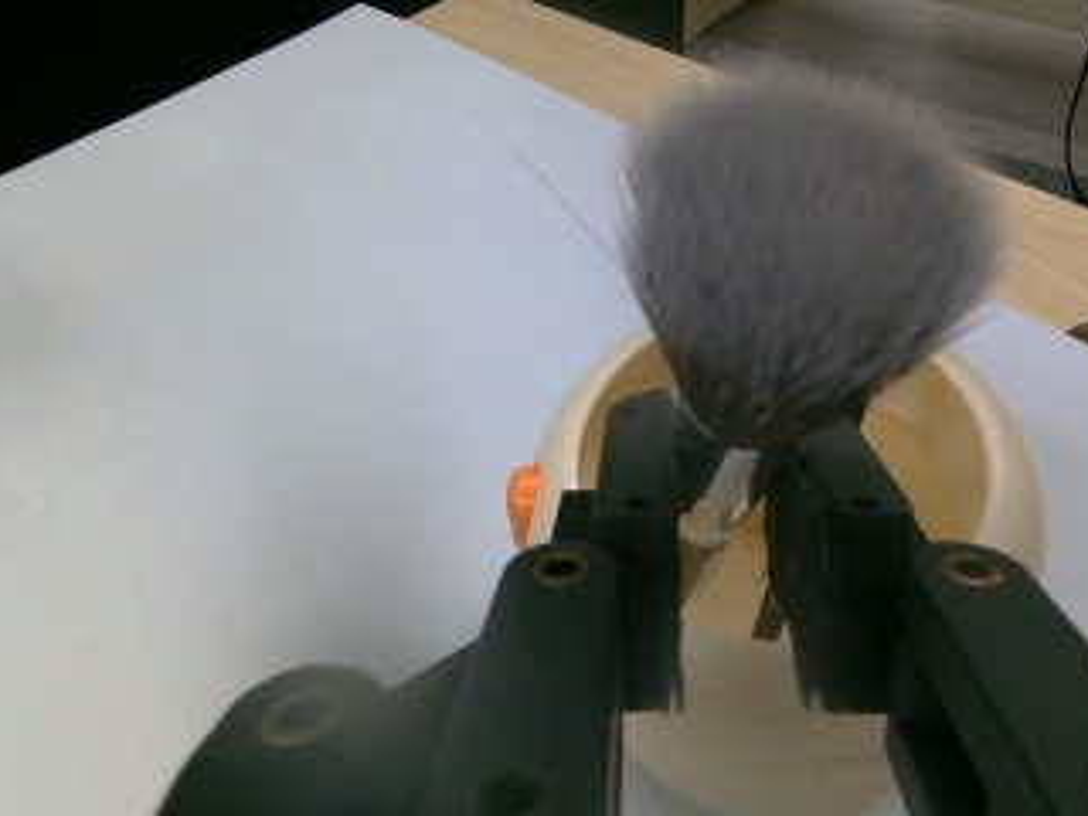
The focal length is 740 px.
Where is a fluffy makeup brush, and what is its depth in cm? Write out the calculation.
Location: (804, 270)
Endpoints: (647, 319), (954, 144)
Size in the image = √((954 - 647)² + (319 - 144)²) = 353 px
Actual size ≈ 3.6 cm
Distance = focal length · actual size / size in the image = 740 · 3.6 / 353 = 7.5 cm
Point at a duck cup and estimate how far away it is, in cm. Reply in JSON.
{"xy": [987, 474], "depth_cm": 13.6}
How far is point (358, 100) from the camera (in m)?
0.445
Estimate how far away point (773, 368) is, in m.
0.071
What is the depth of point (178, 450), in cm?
28.9
